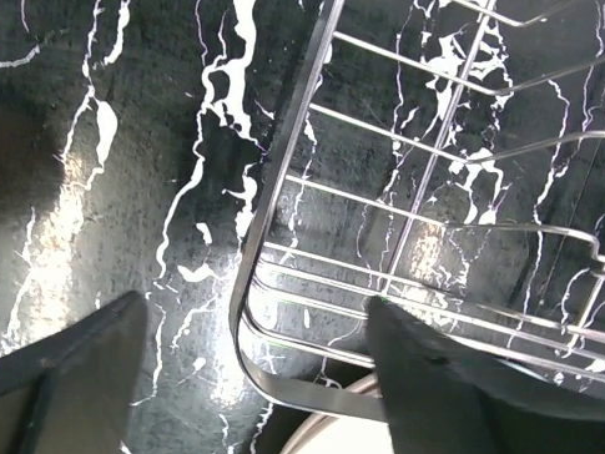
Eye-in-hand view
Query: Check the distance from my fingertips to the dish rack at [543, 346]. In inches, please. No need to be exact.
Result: roughly 8 in
